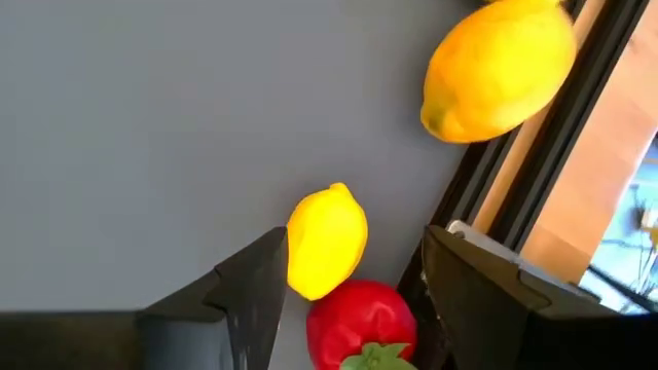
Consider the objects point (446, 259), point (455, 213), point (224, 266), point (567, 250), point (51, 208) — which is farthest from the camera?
point (567, 250)

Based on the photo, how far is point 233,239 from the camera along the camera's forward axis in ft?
0.719

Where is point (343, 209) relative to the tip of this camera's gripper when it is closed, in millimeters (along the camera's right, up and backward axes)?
(-1, 4, -86)

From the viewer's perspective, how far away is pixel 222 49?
7.93 inches

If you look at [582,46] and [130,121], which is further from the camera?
[582,46]

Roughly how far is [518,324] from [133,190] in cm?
20.6

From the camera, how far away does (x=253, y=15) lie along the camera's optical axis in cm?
20.3

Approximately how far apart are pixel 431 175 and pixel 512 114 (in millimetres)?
73

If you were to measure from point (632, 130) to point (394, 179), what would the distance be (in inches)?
8.59

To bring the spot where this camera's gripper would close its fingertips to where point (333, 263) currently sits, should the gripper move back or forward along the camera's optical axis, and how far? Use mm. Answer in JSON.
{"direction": "forward", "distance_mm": 81}

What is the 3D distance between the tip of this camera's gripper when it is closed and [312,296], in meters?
0.100

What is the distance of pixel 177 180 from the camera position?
0.673ft

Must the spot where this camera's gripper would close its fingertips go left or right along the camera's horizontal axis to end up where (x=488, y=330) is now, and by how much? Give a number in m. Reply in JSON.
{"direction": "right", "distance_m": 0.027}

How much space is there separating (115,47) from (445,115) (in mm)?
194

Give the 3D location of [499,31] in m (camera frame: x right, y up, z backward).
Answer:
(0.095, 0.085, -0.184)

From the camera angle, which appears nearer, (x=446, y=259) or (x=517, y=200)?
(x=446, y=259)

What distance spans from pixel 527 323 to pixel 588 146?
273 mm

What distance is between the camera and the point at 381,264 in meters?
0.249

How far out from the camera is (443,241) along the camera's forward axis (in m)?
0.100

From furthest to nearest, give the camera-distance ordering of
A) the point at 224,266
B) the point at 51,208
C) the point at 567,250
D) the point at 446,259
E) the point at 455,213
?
the point at 567,250 → the point at 455,213 → the point at 51,208 → the point at 446,259 → the point at 224,266

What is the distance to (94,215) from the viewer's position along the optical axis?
19.6 cm

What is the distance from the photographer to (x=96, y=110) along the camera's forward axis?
18.9cm

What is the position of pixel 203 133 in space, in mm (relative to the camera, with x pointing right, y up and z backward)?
(-77, 31, -205)

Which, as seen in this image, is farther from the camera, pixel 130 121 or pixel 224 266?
pixel 130 121

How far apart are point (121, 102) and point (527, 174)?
0.931ft

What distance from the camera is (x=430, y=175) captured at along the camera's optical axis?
0.816ft

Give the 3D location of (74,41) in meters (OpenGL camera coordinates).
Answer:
(-0.140, 0.078, -0.182)
